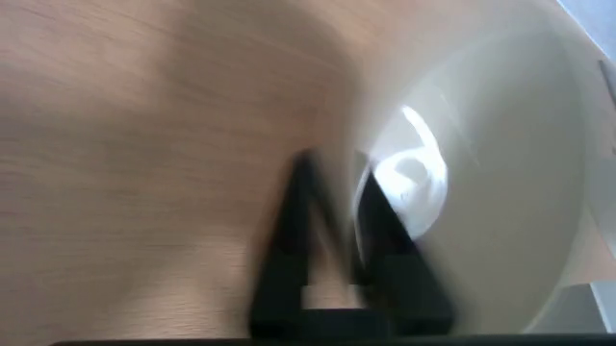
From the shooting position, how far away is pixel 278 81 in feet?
0.547

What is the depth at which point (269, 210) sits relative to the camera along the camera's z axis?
0.145 meters

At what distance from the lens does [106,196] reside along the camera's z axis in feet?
0.355

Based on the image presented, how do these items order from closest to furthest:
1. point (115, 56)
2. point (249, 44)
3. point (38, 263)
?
point (38, 263)
point (115, 56)
point (249, 44)

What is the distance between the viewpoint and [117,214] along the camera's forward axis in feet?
0.356

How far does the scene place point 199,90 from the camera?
0.469 ft

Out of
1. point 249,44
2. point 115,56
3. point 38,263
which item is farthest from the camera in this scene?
point 249,44

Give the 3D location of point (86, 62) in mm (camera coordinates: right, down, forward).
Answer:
(-83, -42, 118)

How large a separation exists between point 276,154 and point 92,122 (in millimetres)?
76

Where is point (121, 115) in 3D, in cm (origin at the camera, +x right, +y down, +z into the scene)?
(-7.1, -2.3, 12.0)

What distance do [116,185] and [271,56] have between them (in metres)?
0.101

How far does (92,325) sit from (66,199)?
4.1cm

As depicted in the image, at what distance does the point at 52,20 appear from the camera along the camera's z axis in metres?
0.115

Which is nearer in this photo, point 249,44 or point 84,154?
point 84,154

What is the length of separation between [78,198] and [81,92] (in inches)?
1.57

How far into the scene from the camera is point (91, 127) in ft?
0.369

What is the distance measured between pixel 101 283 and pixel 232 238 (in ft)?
0.156

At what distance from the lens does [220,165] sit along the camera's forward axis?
0.138m

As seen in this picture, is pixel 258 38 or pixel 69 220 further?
pixel 258 38

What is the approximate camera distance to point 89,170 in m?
0.108

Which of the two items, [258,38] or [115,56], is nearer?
[115,56]

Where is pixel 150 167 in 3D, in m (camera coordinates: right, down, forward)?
(-0.060, -0.003, 0.120)
